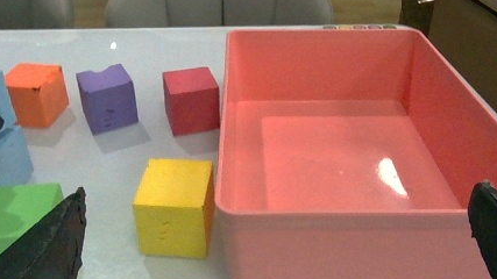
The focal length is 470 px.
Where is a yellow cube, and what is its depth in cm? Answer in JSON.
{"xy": [175, 199], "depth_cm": 38.5}
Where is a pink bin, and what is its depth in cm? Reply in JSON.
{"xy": [357, 142], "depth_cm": 55.2}
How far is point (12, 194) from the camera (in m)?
0.392
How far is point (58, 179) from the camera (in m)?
0.509
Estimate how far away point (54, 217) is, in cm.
8.8
